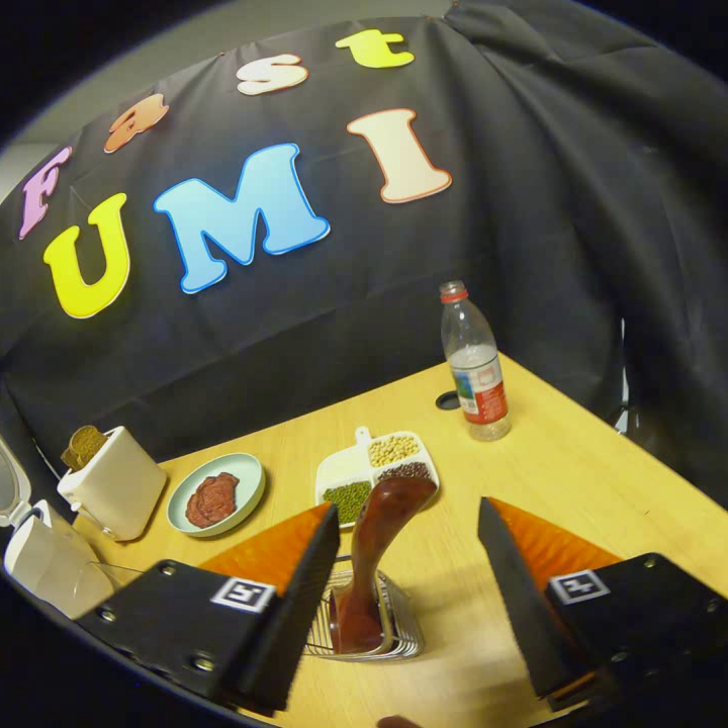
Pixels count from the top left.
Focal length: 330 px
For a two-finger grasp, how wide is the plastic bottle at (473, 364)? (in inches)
2.2 in
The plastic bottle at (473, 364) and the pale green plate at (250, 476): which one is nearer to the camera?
The plastic bottle
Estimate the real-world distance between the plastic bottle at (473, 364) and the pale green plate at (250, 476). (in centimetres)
39.4 cm
